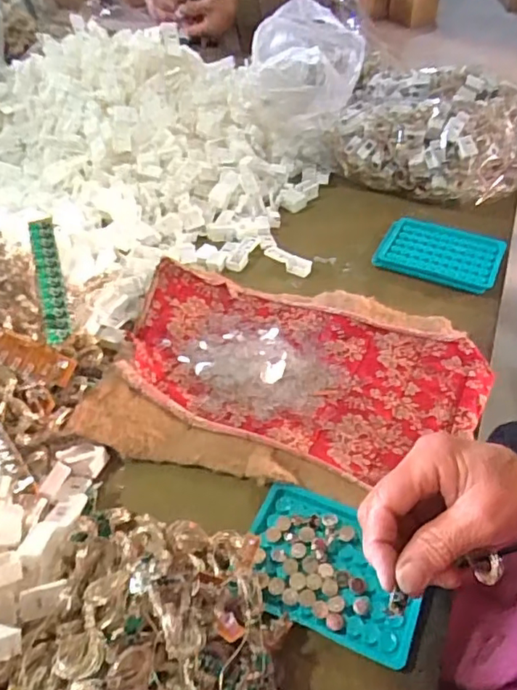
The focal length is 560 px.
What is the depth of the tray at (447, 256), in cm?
65.8
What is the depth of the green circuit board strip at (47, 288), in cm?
48.1
